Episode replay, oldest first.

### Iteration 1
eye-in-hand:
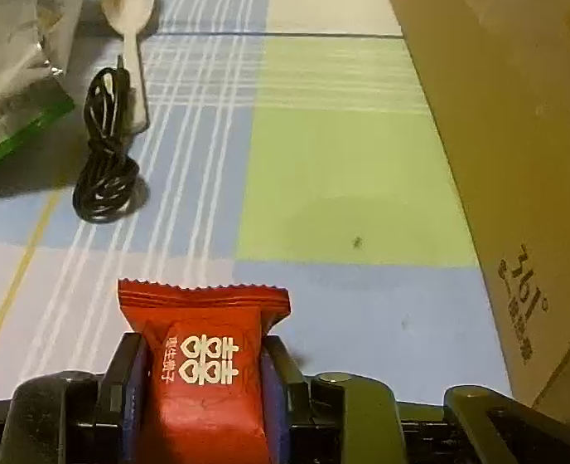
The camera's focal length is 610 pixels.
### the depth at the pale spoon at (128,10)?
about 34.6cm

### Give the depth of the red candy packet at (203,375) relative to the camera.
about 12.7cm

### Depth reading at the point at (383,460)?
about 7.4cm


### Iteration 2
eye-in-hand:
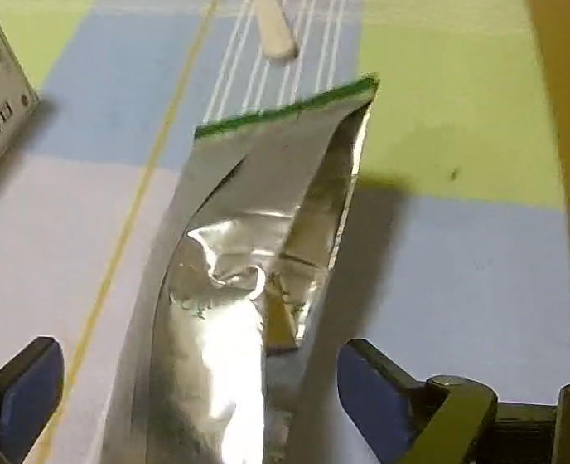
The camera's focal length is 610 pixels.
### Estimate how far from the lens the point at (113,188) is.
about 24.2cm

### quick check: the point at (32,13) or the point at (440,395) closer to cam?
the point at (440,395)

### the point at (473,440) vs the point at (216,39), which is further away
the point at (216,39)

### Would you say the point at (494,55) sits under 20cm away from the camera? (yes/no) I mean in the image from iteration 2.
no

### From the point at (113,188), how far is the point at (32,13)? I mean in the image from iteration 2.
about 14.4cm


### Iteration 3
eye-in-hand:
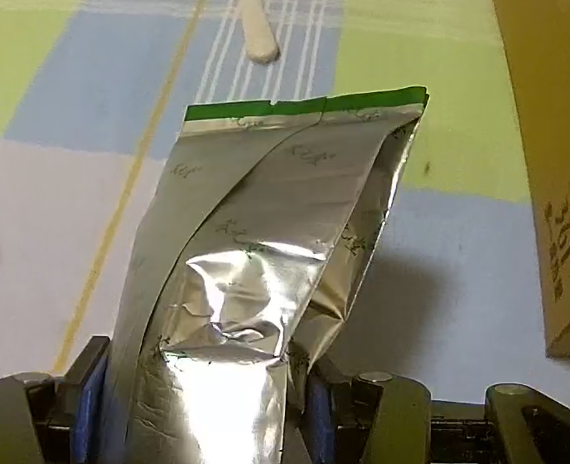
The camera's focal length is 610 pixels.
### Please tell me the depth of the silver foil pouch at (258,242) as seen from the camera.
about 11.4cm

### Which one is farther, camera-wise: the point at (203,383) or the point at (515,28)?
the point at (515,28)

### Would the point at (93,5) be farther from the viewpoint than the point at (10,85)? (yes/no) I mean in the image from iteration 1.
yes


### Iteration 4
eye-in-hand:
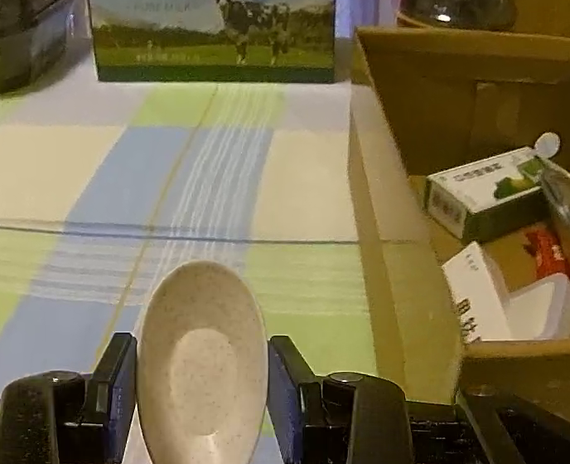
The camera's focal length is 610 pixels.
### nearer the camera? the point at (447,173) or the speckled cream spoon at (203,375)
the speckled cream spoon at (203,375)

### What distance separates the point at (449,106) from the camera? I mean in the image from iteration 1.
about 25.2cm


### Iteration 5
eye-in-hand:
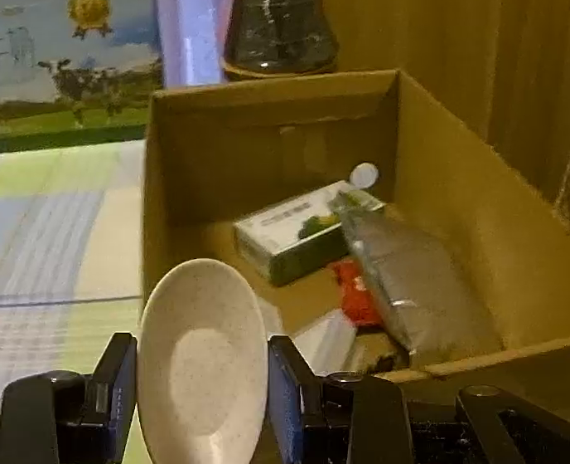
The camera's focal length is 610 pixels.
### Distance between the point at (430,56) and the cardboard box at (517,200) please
about 60.7cm

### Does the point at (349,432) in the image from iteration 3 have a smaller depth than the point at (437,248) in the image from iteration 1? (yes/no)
yes

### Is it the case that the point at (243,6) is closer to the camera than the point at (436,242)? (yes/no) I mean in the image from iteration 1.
no

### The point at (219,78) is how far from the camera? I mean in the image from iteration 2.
about 27.0cm

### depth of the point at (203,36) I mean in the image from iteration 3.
about 30.1cm

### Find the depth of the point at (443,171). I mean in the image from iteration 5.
about 45.3cm

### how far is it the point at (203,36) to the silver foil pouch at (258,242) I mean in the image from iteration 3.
about 21.5cm

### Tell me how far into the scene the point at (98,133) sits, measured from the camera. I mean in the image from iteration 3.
about 26.5cm

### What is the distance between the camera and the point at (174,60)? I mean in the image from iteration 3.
about 29.0cm

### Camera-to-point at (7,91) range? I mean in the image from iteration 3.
about 28.2cm

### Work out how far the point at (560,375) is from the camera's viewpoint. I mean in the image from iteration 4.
about 18.5cm

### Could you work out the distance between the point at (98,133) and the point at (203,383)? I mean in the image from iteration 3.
about 19.2cm

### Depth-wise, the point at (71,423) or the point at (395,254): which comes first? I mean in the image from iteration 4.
the point at (71,423)

